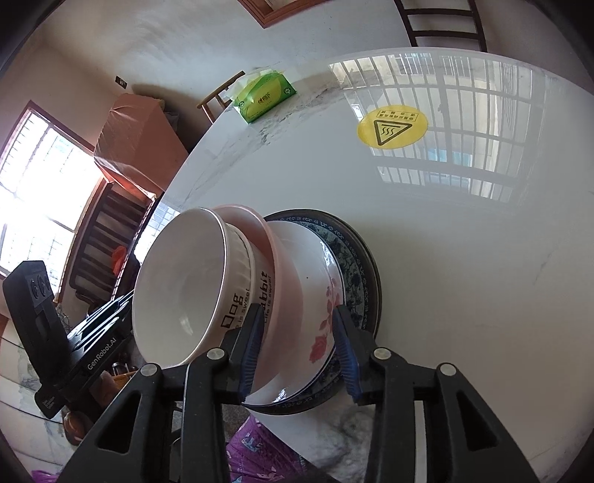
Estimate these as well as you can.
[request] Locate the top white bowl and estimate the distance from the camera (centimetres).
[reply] column 178, row 282, 17 centimetres
